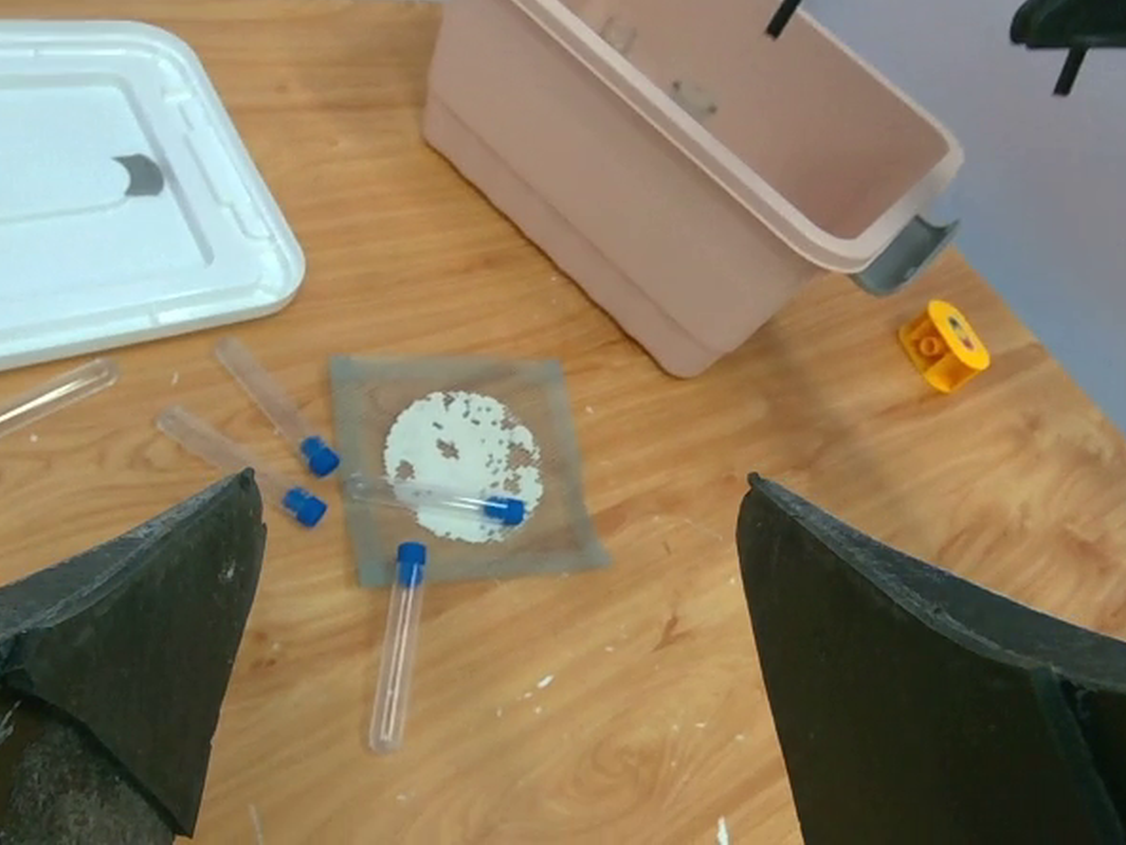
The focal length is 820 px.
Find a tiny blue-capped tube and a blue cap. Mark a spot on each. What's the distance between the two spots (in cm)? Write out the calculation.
Tiny blue-capped tube: pixel (179, 423), depth ≈ 36.1 cm
Blue cap: pixel (302, 504), depth ≈ 35.9 cm
Offset in the image plane ≈ 6.6 cm
Depth offset = 36.1 - 35.9 = 0.2 cm
Total distance = √(offset in the image plane² + depth offset²) = √(6.6² + 0.2²) = 6.6 cm
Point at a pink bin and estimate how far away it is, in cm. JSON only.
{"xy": [709, 161], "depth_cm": 39.0}
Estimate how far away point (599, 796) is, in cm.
34.5
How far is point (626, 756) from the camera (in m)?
0.359
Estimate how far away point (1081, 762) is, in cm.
6.2
